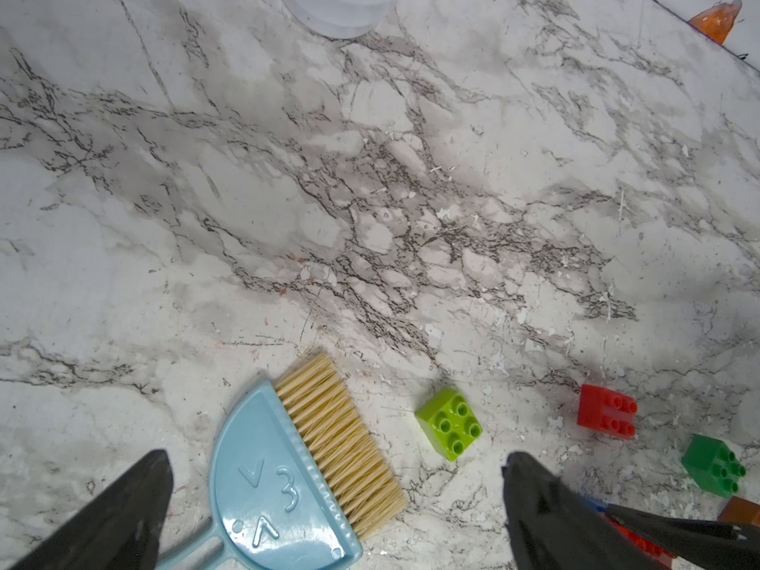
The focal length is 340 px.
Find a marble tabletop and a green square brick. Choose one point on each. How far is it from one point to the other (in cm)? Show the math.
Marble tabletop: pixel (107, 225), depth ≈ 21.3 cm
Green square brick: pixel (712, 465), depth ≈ 28.8 cm
Offset in the image plane ≈ 49.6 cm
Depth offset = 28.8 − 21.3 = 7.5 cm
Straight-line distance = √(offset in the image plane² + depth offset²) = √(49.6² + 7.5²) = 50.2 cm
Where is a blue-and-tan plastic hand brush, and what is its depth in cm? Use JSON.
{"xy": [265, 482], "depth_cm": 21.2}
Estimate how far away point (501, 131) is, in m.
0.295
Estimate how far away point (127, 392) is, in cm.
20.5
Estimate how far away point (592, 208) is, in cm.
31.0
